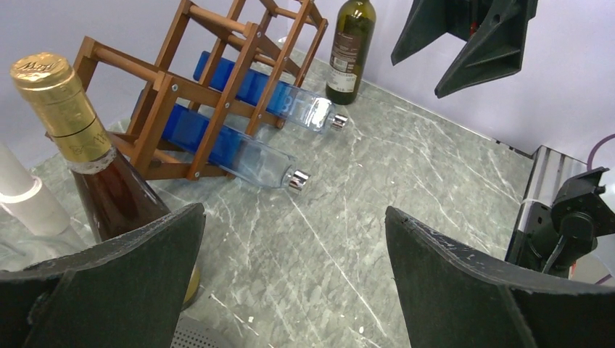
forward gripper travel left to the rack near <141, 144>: 14.7 centimeters
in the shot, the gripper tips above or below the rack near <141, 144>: Below
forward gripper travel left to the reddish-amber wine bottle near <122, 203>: 5.6 centimeters
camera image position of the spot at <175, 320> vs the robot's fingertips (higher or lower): Lower
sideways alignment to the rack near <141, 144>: 16.7 centimeters to the left
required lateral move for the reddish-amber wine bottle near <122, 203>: Left
